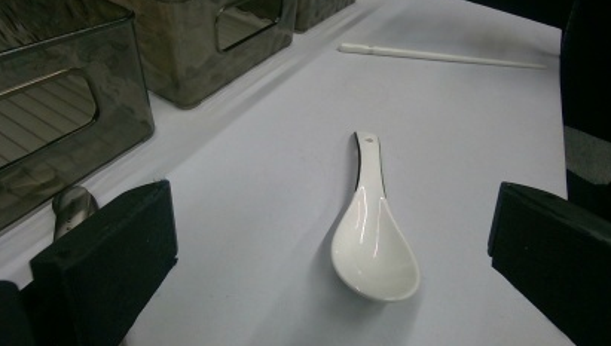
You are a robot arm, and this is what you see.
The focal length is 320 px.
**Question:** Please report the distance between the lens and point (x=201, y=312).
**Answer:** 14.5 cm

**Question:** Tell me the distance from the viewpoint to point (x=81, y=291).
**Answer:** 5.4 cm

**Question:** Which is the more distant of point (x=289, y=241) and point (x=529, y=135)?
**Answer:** point (x=529, y=135)

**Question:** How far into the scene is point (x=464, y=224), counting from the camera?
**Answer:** 20.2 cm

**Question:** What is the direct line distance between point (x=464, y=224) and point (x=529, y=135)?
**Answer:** 13.9 cm

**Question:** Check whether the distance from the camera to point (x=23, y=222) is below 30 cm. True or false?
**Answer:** true

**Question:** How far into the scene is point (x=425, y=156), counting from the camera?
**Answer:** 23.9 cm

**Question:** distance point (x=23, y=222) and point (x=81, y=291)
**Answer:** 14.7 cm

